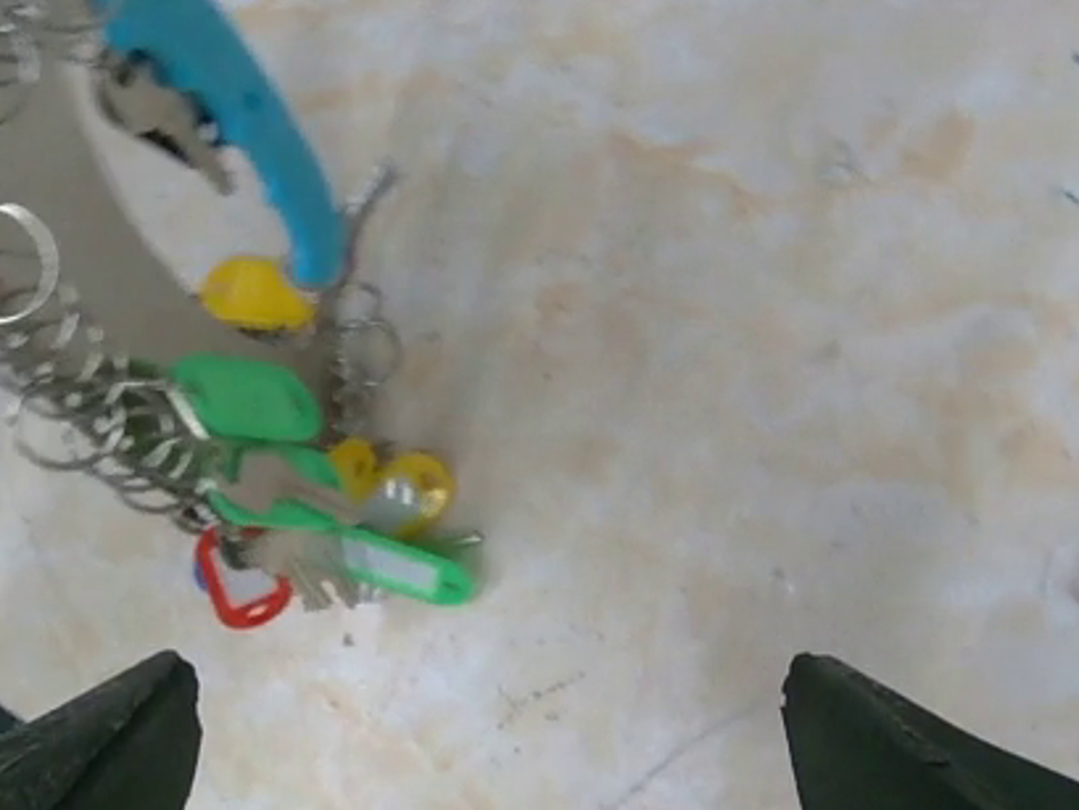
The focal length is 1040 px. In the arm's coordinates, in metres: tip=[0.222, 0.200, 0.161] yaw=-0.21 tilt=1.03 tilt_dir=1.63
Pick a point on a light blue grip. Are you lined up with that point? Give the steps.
Light blue grip: at (164, 17)
Spot straight below the gripper: (720, 651)
Offset right in the picture: about -0.093 m
Offset up in the picture: about 0.137 m
Picture right, in the arm's axes = (cos(yaw), sin(yaw)) = (cos(-0.21), sin(-0.21)) = (0.978, -0.208)
Picture up, in the arm's axes = (-sin(yaw), cos(yaw)) = (0.208, 0.978)
Move = offset right * picture right + offset up * picture up = -0.093 * (0.978, -0.208) + 0.137 * (0.208, 0.978) = (-0.062, 0.153) m
Target = tip + move = (0.222, 0.200) + (-0.062, 0.153) = (0.160, 0.353) m
Distance to move = sqrt((-0.062)^2 + 0.153^2) = 0.165 m
Lined up (within 0.02 m)? 0.165 >= 0.02, so no
